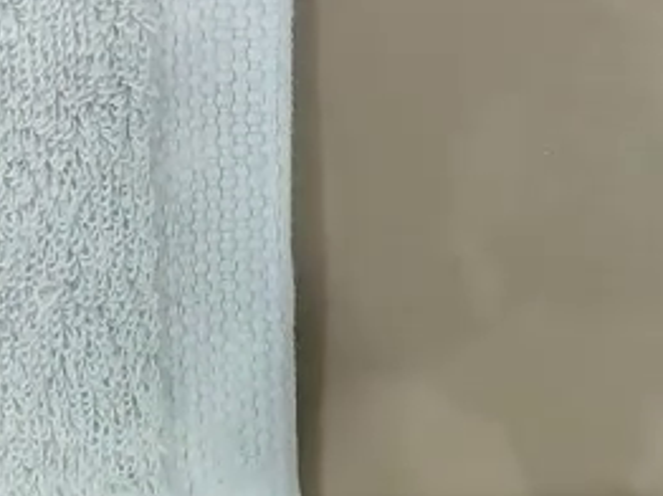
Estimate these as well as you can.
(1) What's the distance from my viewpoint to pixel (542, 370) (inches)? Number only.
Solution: 5.1
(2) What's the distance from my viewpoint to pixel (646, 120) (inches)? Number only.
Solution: 4.8
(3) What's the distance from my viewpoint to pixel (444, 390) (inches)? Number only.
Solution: 5.1
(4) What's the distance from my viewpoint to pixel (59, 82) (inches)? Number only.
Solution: 4.6
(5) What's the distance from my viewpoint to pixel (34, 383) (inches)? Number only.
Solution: 5.0
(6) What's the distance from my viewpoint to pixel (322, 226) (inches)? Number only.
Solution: 4.9
